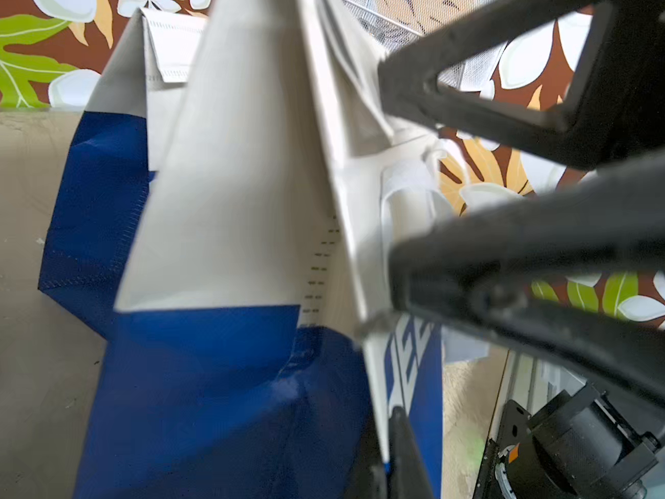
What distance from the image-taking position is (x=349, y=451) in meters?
0.091

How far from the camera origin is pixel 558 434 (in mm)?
285

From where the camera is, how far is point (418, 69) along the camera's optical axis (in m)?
0.086

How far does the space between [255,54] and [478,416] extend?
46.0cm

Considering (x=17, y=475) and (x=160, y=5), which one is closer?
(x=17, y=475)

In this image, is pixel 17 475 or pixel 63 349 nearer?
pixel 17 475

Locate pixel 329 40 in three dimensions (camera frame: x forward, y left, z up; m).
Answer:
(0.067, 0.000, 0.038)

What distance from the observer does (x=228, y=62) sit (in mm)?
69

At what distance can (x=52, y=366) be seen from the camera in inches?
12.41

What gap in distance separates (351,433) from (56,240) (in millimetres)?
314

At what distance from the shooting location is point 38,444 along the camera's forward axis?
0.913ft

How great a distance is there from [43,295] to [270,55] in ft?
1.234

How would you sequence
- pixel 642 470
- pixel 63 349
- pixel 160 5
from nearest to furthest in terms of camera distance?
pixel 642 470, pixel 63 349, pixel 160 5

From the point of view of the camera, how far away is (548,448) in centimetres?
29.4

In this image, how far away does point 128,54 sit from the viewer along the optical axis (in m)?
0.211

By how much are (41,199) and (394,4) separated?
0.554 meters

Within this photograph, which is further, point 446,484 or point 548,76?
point 548,76

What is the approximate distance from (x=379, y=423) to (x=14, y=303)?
0.377m

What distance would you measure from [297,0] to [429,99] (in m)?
0.043

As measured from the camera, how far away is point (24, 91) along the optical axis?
21.78 inches

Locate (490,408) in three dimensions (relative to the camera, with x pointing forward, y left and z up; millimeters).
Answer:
(428, -207, -193)

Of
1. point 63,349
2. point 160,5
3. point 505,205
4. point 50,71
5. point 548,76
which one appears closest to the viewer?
point 505,205

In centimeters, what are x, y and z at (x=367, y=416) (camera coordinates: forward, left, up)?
(8.5, -0.9, -3.8)
